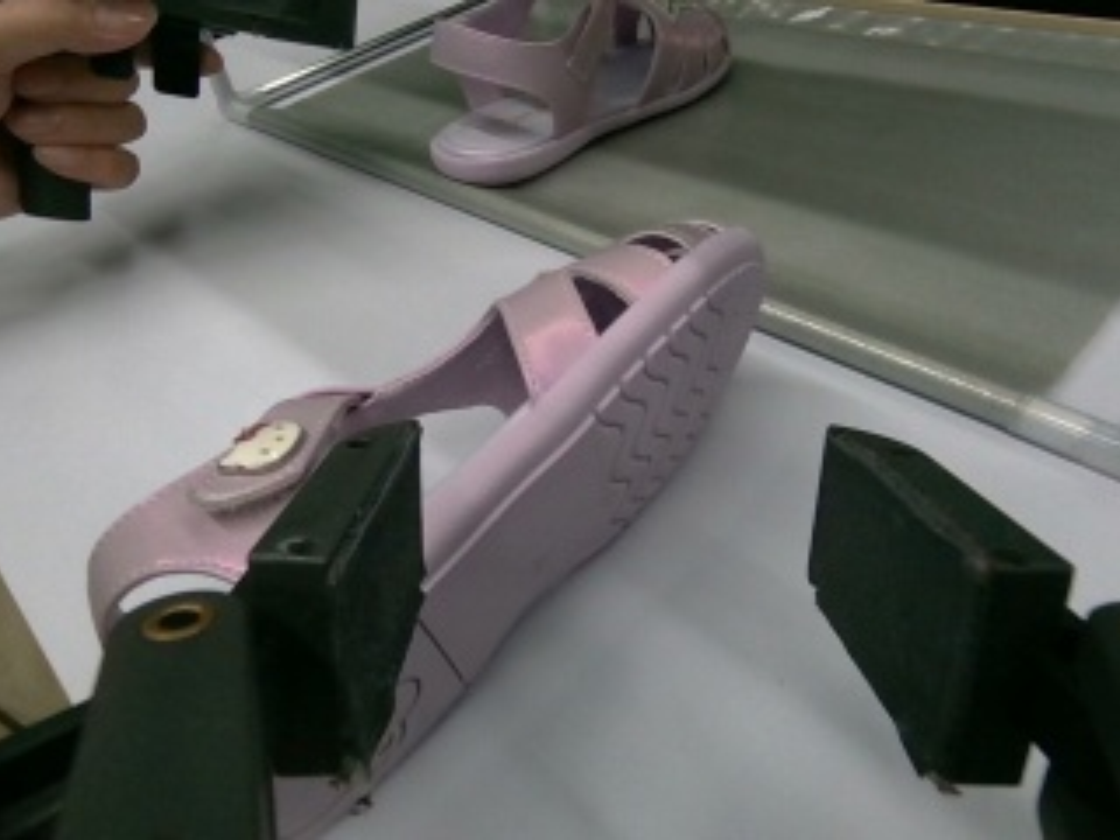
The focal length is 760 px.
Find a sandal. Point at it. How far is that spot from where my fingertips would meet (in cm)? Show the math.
Where the fingertips would meet: at (605, 464), depth ≈ 11.2 cm
Sandal: at (558, 92), depth ≈ 31.5 cm
Ahead = object depth − fingertip depth = 31.5 − 11.2 = 20.3 cm
Right of the fingertips ≈ -0.3 cm
Down from the fingertips ≈ -14.2 cm
Straight-line distance = √(ahead² + right² + down²) = √(20.3² + (-0.3)² + (-14.2)²) = 24.8 cm
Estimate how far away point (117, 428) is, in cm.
26.1
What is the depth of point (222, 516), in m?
0.138
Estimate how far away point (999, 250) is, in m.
0.257
